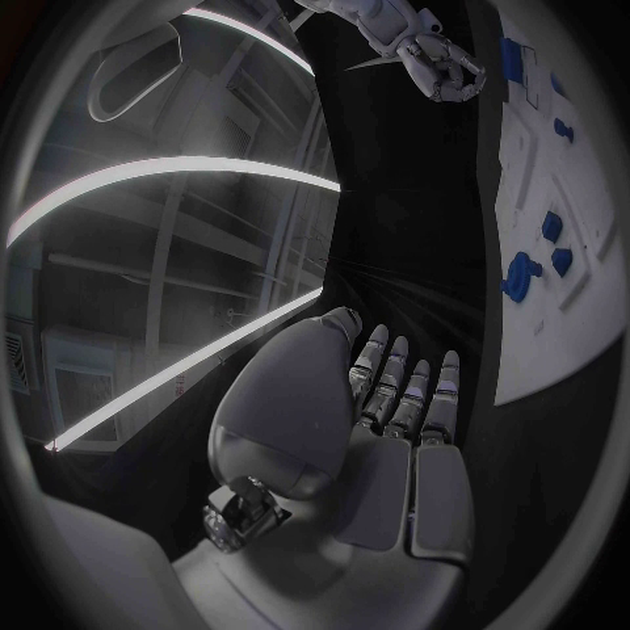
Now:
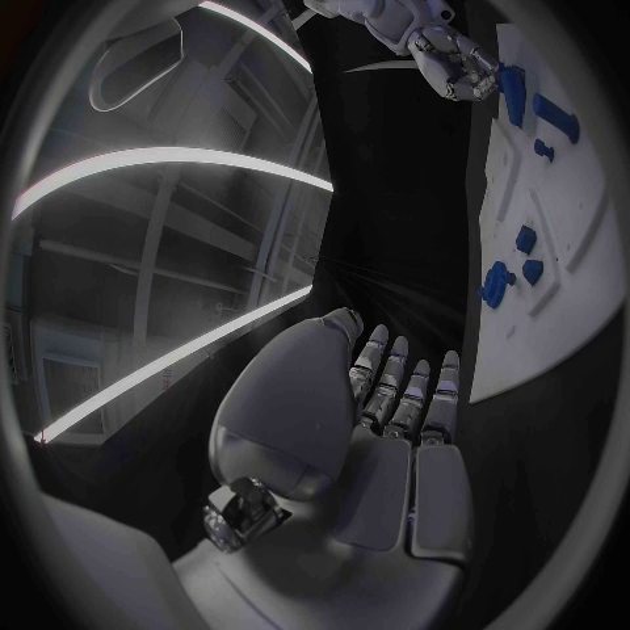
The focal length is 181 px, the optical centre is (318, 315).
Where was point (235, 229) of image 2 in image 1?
[244, 234]
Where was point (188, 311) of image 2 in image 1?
[199, 318]
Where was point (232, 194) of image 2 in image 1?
[240, 200]
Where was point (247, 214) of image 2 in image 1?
[255, 219]
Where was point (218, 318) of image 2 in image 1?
[230, 323]
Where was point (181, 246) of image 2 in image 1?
[191, 254]
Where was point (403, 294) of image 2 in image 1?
[416, 292]
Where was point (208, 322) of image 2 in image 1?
[219, 328]
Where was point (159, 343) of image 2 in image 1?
[171, 350]
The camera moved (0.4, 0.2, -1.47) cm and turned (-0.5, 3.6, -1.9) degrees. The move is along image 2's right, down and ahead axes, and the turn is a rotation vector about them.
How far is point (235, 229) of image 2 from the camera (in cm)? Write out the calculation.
Match in image 1: (244, 234)
Lens distortion: too large to triangulate
Estimated depth: about 211.4 cm
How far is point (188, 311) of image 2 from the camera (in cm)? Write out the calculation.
Match in image 1: (199, 318)
Lens distortion: too large to triangulate
Estimated depth: about 196.0 cm
